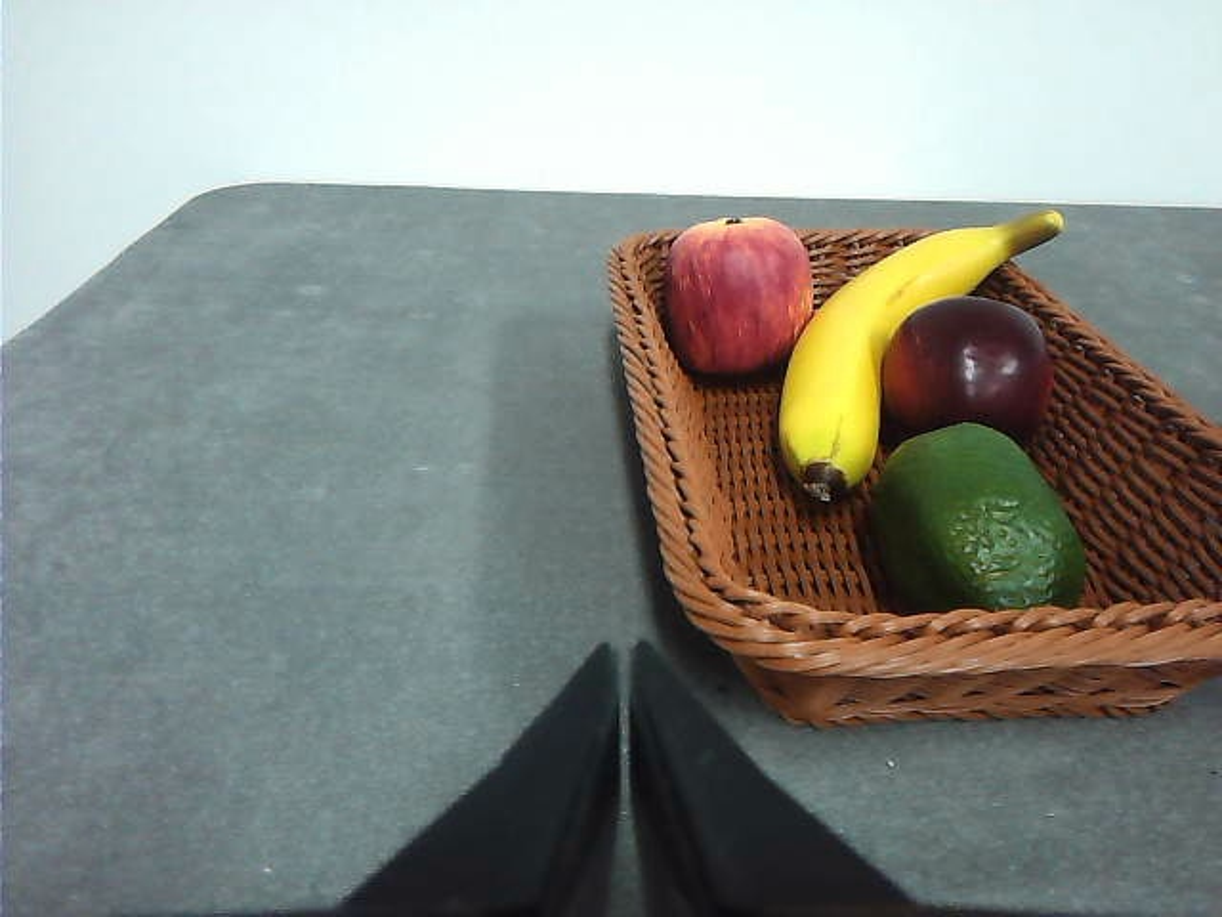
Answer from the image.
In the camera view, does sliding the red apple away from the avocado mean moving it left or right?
left
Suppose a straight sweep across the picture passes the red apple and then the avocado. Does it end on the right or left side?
right
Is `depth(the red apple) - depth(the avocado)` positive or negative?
positive
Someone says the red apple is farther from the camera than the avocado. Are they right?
yes
